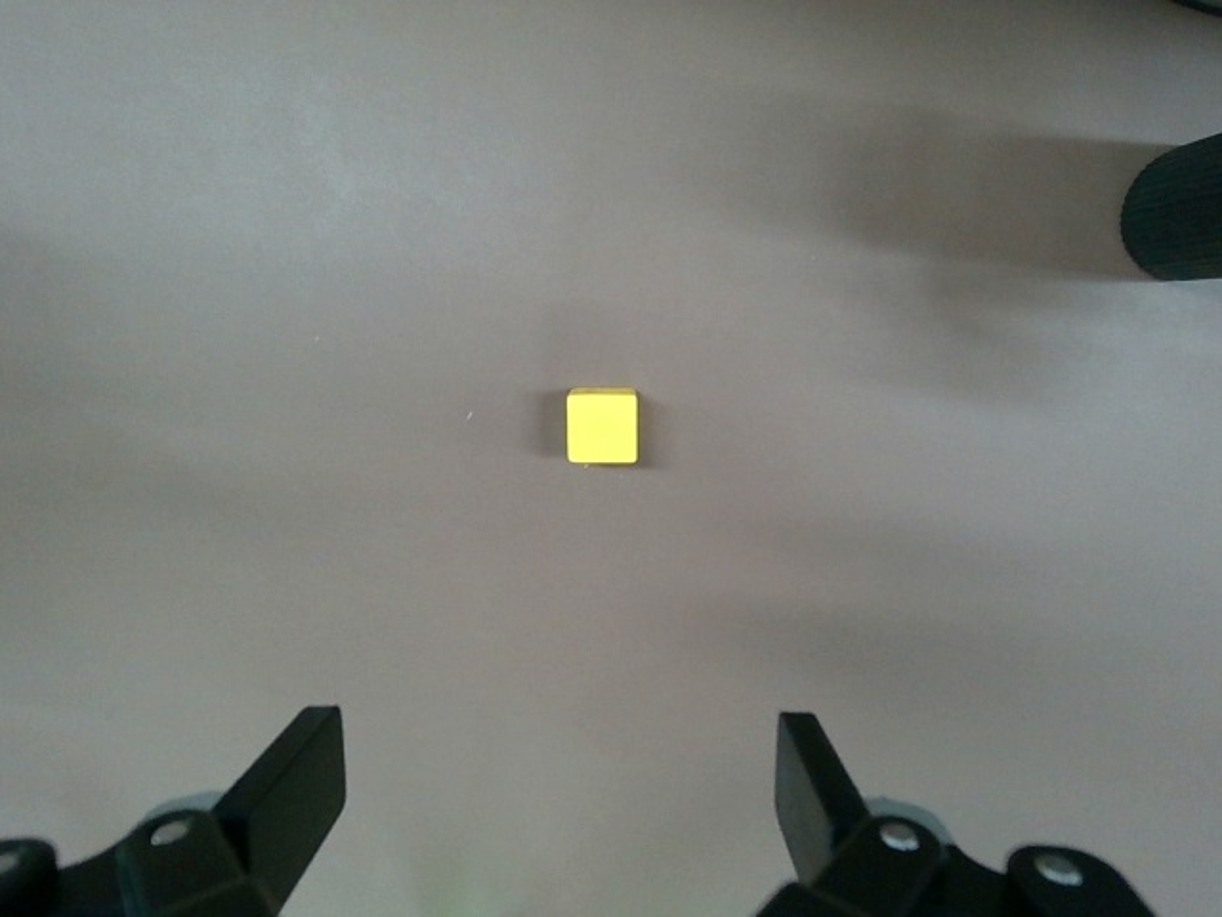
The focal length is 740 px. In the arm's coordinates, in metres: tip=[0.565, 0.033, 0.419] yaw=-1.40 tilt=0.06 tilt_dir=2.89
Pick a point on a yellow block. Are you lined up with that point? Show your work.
Yellow block: pixel (606, 426)
Going straight down, the gripper lands at: (607, 459)
Gap right in the picture: about -0.001 m
Gap up in the picture: about 0.024 m
Picture right, in the arm's axes = (cos(yaw), sin(yaw)) = (cos(-1.40), sin(-1.40)) = (0.170, -0.985)
Picture up, in the arm's axes = (-sin(yaw), cos(yaw)) = (0.985, 0.170)
Move = gap right * picture right + gap up * picture up = -0.001 * (0.170, -0.985) + 0.024 * (0.985, 0.170) = (0.023, 0.005) m
Target = tip + move = (0.565, 0.033) + (0.023, 0.005) = (0.588, 0.038) m
Distance to move = sqrt(0.023^2 + 0.005^2) = 0.024 m
Lined up (within 0.02 m)? 0.024 >= 0.02, so no
